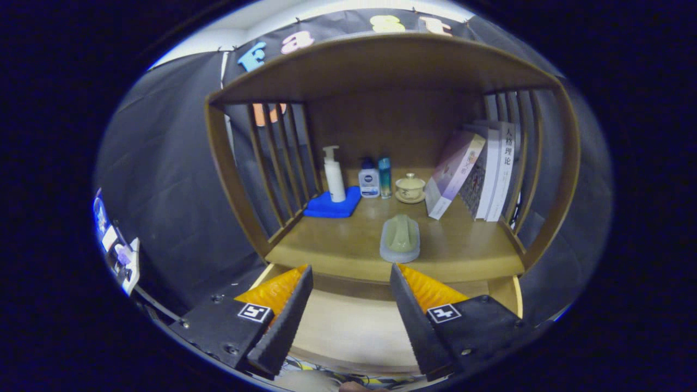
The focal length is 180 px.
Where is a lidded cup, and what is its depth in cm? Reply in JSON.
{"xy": [409, 188], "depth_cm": 43.9}
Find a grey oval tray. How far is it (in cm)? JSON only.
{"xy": [400, 256], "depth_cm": 27.5}
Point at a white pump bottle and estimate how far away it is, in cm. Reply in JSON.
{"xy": [332, 175], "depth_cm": 48.8}
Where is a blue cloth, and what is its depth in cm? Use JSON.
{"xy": [331, 208], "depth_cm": 46.1}
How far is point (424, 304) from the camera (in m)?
0.07
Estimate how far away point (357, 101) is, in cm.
42.7
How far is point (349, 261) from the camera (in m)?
0.30
